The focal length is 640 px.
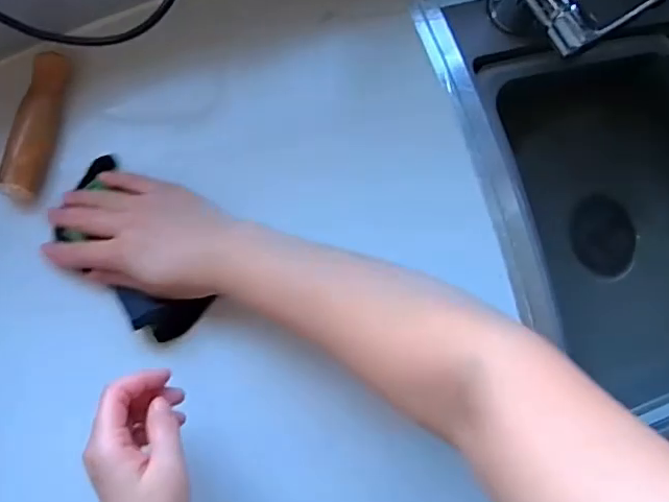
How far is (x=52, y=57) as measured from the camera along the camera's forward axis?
19.50 inches

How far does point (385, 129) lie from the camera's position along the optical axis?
533 mm

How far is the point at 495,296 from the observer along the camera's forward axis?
51.5 centimetres

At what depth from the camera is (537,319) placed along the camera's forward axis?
1.721ft

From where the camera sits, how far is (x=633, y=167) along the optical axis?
2.352ft

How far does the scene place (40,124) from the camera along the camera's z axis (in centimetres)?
49.4

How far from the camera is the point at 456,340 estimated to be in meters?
0.330

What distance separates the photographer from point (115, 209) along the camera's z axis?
0.478 m

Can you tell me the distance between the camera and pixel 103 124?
0.510 meters
